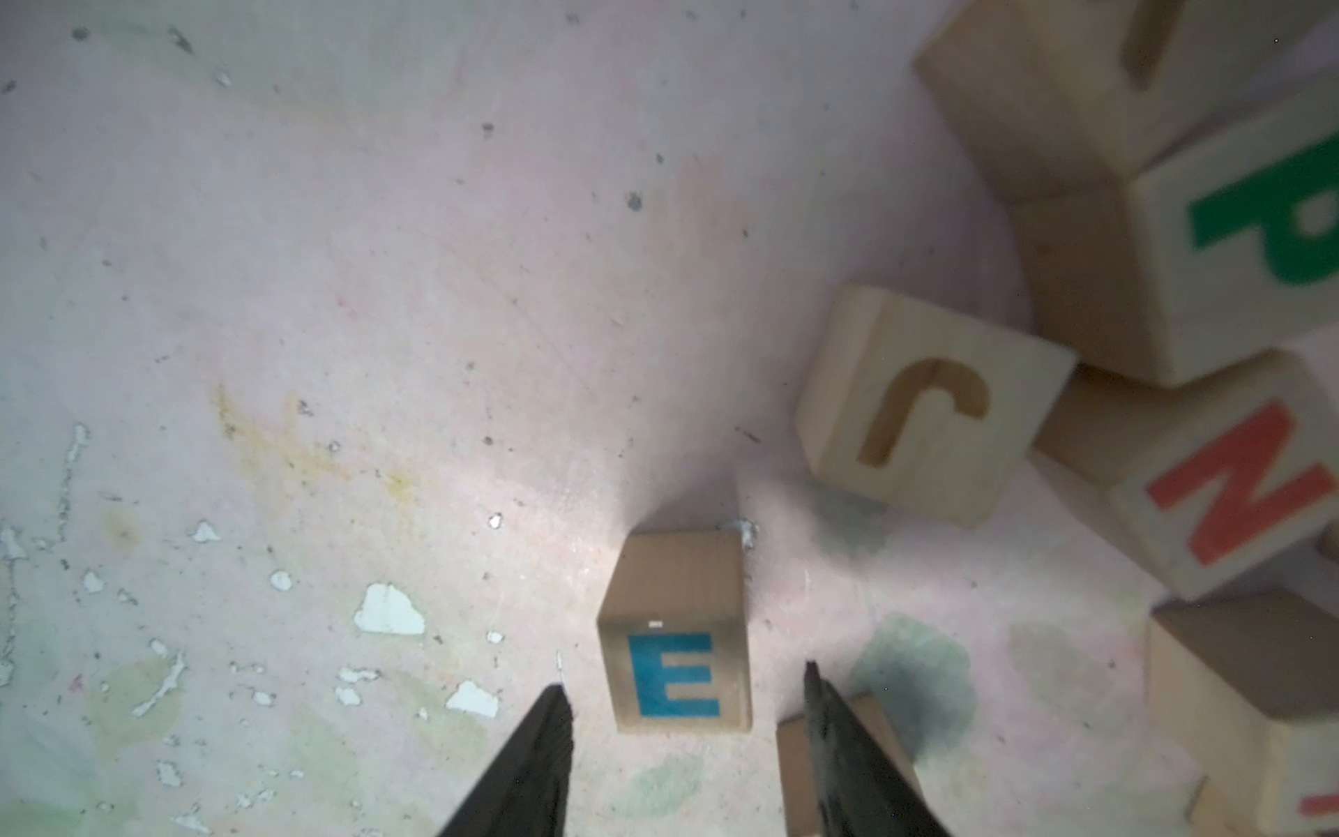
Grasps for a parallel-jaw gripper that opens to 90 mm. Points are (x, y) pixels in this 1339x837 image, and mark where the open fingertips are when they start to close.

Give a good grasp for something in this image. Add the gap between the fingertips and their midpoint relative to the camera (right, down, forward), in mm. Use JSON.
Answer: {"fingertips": [[854, 520], [939, 219]], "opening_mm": 58, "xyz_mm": [43, -9, 94]}

